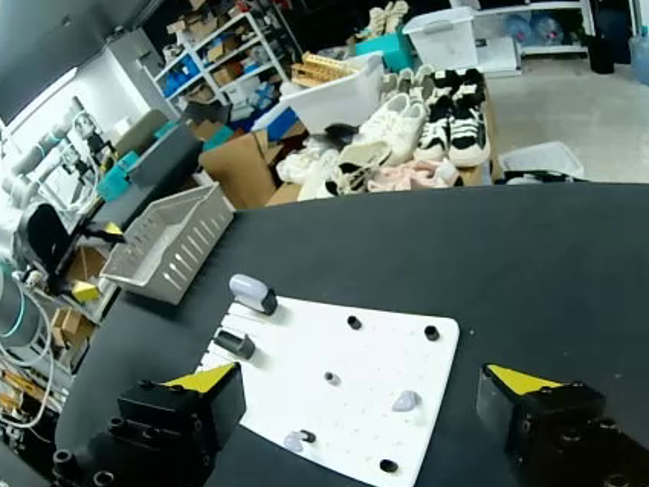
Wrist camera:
Prompt: How far into the scene is point (x=461, y=132), counting from the camera?
1. 1.44 metres
2. 0.78 metres
3. 2.66 metres
Response: 2.

Prompt: ok so point (x=312, y=156) and point (x=446, y=190), which one is further away from the camera in this shot
1. point (x=312, y=156)
2. point (x=446, y=190)
Response: 1.

Prompt: Has point (x=297, y=52) got more than 2 metres of space between it and the camera?
1. No
2. Yes
Response: 2.

Prompt: Say whether point (x=194, y=138) is located less than 3 metres from the camera that shot this.
1. Yes
2. No
Response: 1.

Prompt: what is distance between point (x=194, y=138) and point (x=297, y=52)
1. 5.67 metres
2. 3.71 metres
3. 2.42 metres
4. 8.68 metres
Response: 3.

Prompt: In terms of depth, which comes first from the camera: point (x=410, y=43) or point (x=209, y=26)?
1. point (x=209, y=26)
2. point (x=410, y=43)
Response: 2.

